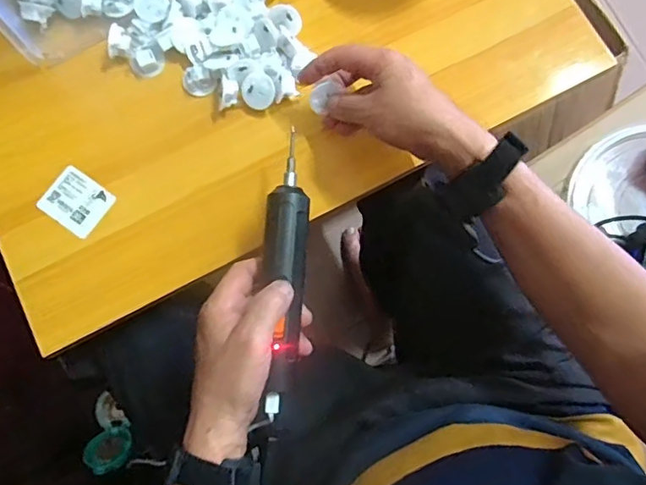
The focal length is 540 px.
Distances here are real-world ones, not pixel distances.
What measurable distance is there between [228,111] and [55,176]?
0.17 metres

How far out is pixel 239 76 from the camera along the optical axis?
0.51 meters

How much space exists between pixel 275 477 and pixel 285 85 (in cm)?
34.6

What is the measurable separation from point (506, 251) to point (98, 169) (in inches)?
14.95

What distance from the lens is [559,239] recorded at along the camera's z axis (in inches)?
15.14

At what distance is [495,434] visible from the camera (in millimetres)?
409

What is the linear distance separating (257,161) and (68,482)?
0.45m

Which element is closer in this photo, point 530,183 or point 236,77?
point 530,183

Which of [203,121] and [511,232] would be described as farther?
[203,121]

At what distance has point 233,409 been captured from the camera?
0.39 meters

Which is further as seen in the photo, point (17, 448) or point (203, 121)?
point (17, 448)

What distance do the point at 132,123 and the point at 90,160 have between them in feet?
0.17

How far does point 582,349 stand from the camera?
0.39 m

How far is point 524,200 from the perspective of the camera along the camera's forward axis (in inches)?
15.50

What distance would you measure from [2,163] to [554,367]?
1.819 ft

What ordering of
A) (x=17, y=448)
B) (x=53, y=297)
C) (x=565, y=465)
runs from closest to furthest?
(x=565, y=465), (x=53, y=297), (x=17, y=448)

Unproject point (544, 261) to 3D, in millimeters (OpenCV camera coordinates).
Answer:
(165, 15, 390)

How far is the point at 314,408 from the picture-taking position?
50.5 cm

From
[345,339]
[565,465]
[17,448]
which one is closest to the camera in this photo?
[565,465]

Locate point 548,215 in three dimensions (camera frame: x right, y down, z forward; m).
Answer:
(0.167, -0.020, 0.389)

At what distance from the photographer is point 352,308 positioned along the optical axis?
96.1cm

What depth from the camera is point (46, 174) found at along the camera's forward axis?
52.0 centimetres

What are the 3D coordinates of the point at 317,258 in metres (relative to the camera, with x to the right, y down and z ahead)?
(-0.008, 0.030, 0.970)
